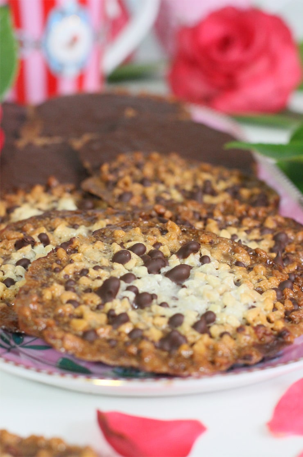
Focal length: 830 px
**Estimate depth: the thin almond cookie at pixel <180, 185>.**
32 cm.

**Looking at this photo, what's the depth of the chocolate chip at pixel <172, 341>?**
24 cm.

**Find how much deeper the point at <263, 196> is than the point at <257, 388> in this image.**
6 cm.

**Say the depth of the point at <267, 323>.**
25 cm.

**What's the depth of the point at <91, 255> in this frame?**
26 cm.

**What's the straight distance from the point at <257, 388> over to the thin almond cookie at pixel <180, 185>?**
9 cm.

